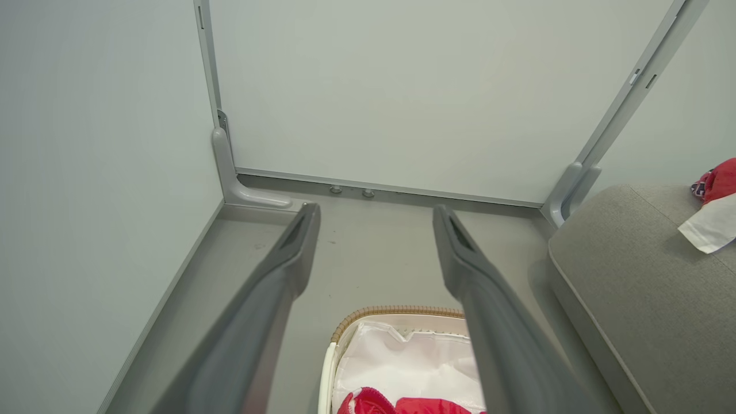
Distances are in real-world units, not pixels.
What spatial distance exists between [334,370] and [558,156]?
0.801m

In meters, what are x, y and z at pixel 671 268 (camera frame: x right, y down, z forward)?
(0.473, 0.114, 0.411)

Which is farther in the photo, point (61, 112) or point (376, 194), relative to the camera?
point (376, 194)

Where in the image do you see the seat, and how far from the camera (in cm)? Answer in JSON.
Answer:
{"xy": [633, 287], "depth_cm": 45.6}

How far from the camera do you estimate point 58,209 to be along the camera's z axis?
0.253m

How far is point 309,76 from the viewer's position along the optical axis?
2.078ft

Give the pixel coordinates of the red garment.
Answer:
(720,177)

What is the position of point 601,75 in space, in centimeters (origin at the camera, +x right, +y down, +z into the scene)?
(56.5, -29.3, 65.8)

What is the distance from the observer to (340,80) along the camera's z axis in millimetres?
643

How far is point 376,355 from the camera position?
446mm

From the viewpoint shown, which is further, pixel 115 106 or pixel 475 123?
pixel 475 123

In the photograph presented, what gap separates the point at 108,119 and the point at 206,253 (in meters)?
0.410

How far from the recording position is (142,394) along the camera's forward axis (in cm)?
41.2

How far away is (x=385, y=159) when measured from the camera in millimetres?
776

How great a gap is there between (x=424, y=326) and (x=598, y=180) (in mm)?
776

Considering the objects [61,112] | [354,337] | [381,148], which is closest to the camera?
[61,112]

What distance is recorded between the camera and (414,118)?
708mm

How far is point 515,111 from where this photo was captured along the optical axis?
706mm

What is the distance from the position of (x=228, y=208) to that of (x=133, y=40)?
0.499 m
